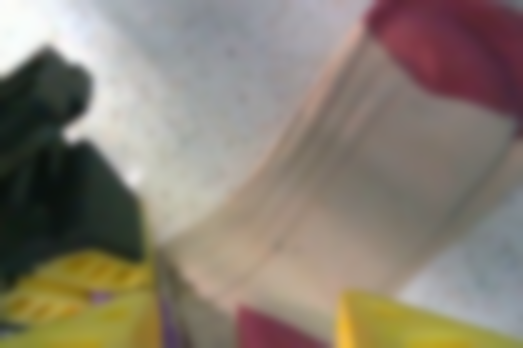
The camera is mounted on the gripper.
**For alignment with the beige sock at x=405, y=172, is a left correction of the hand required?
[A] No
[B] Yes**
A

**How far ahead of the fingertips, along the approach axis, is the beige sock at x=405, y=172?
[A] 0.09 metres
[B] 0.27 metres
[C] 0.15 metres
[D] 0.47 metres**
A

